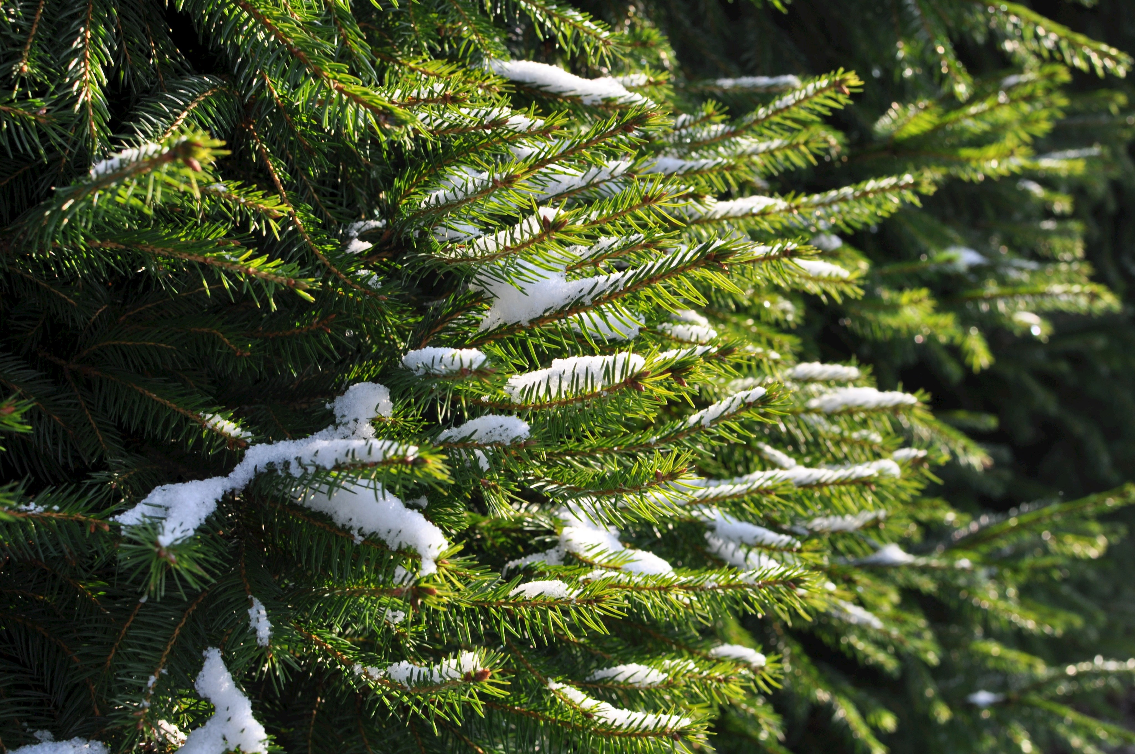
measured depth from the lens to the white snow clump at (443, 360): 430 millimeters
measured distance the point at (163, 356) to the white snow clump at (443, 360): 187 millimeters
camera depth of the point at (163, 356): 491 millimeters
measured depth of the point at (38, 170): 494 millimeters
